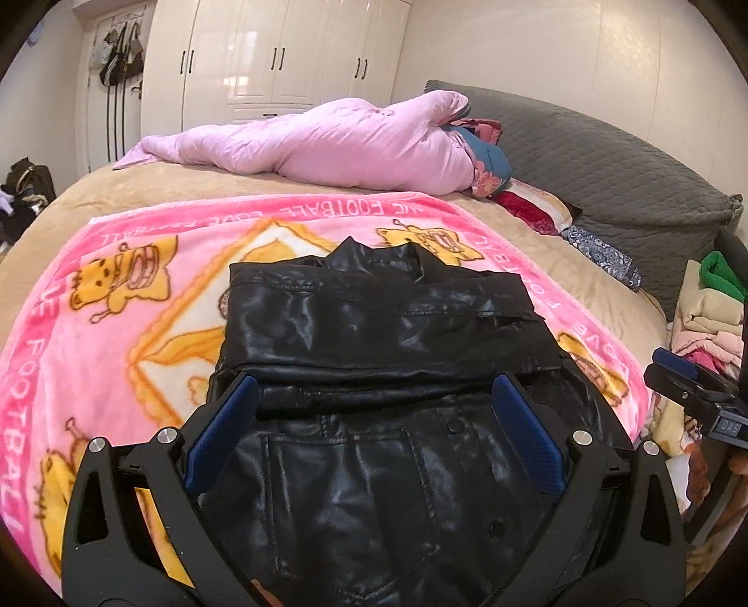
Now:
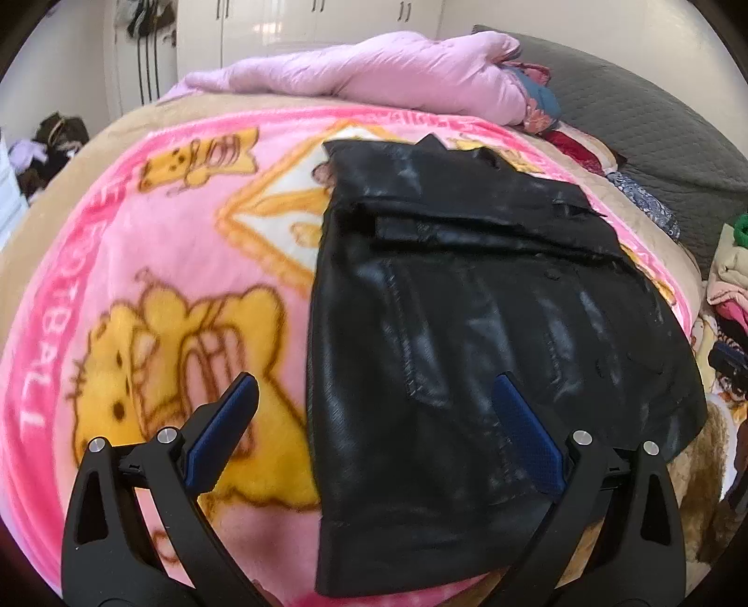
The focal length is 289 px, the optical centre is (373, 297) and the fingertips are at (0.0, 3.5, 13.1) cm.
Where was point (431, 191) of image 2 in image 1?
[322, 343]
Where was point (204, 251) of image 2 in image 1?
[116, 404]
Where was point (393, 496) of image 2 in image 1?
out of view
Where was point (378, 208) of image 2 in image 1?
[259, 376]
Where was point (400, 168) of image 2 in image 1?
[293, 313]
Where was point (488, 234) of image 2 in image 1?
[384, 388]
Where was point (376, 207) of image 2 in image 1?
[256, 374]
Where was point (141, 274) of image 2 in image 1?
[69, 422]
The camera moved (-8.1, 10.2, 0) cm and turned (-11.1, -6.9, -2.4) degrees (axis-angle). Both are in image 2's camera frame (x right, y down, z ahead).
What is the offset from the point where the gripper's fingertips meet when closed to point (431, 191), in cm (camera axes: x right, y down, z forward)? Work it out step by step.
In image 1: (322, 343)
Lens distortion: too large to triangulate
Depth by eye ~ 29.6 cm
Right of the camera ~ 6.3 cm
Down from the camera ~ -11.6 cm
Offset = (right, down, depth) - fingertips = (6.3, -11.6, 29.6) - (0.0, 3.5, 13.1) = (6.3, -15.1, 16.5) cm
Between the fingers? no
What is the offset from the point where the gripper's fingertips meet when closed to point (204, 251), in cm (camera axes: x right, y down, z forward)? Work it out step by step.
In image 1: (116, 404)
Lens distortion: too large to triangulate
Depth by eye ~ 23.9 cm
Right of the camera ~ -16.2 cm
Down from the camera ~ -4.4 cm
Offset = (right, down, depth) - fingertips = (-16.2, -4.4, 23.9) - (0.0, 3.5, 13.1) = (-16.2, -7.9, 10.8) cm
Between the fingers? no
